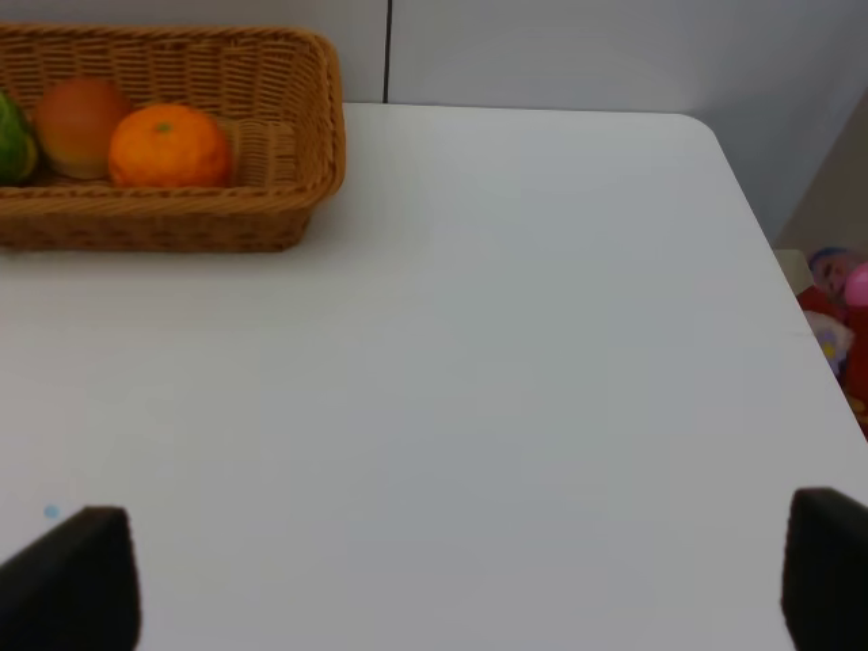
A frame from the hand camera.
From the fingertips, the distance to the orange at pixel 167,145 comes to 43.9 centimetres.
